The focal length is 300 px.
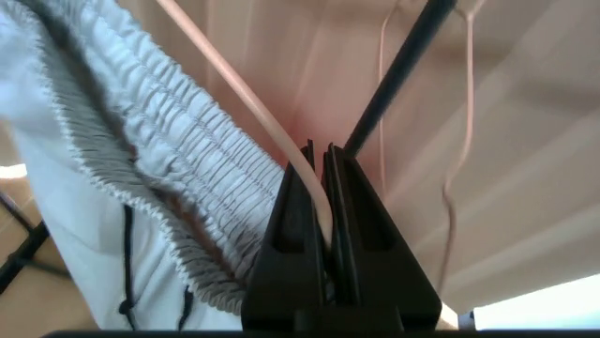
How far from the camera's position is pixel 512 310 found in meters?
0.901

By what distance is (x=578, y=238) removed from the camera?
698 mm

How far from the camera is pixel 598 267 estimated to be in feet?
2.399

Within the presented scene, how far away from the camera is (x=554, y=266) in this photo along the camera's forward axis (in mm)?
789

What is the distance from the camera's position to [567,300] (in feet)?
2.543

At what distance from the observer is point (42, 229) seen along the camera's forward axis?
964 mm

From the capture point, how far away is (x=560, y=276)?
2.648 ft

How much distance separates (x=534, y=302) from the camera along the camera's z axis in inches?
33.32

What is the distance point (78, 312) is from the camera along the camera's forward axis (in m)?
0.884
